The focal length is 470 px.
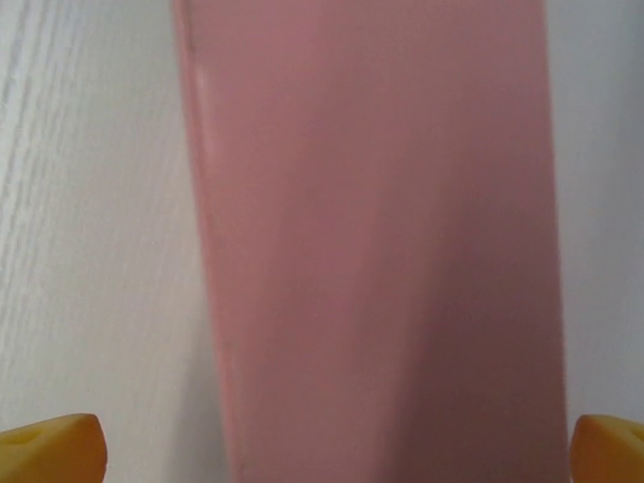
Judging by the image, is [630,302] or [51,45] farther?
[630,302]

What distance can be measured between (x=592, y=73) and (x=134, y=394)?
0.603 feet

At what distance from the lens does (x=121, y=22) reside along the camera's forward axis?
13.5 cm

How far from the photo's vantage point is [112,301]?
0.137 meters

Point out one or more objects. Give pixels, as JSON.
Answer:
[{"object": "paper box", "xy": [372, 256]}]

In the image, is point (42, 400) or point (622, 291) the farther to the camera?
point (622, 291)

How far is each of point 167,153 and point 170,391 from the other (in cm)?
7.0

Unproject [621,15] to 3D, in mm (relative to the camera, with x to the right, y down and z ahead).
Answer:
(106, -80, 163)

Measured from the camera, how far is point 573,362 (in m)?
0.165

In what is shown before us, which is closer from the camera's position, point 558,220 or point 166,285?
point 166,285

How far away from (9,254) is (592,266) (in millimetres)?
186

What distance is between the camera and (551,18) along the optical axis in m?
0.159

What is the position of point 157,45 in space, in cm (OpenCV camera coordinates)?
(-4.7, -5.6, 13.7)

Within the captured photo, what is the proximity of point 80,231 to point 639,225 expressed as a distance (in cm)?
18.7

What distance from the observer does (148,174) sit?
137 mm

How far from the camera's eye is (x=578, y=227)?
0.163m

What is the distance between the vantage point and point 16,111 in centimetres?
13.1

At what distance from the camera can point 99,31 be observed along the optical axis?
0.439ft
